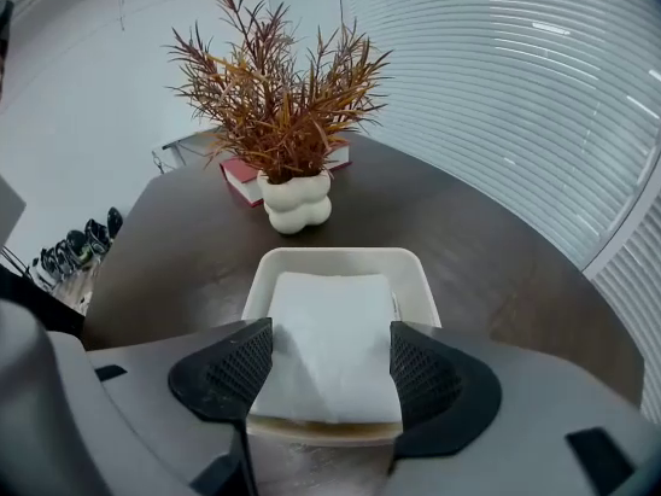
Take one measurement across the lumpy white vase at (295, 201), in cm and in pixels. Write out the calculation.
Actual span ≈ 9.3 cm
Opposite edges: (265, 202), (330, 201)
Span in the image = √((330 − 265)² + (202 − 201)²) = 65 px
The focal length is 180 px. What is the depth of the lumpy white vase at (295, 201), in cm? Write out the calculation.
Depth = focal length × actual span ÷ span in the image = 180 × 9.3 ÷ 65 = 25.8 cm
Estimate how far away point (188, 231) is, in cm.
30.0
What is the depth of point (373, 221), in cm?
29.7
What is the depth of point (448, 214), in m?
0.30
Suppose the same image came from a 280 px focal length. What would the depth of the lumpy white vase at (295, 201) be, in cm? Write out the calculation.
Depth = focal length × actual span ÷ span in the image = 280 × 9.3 ÷ 65 = 40.1 cm
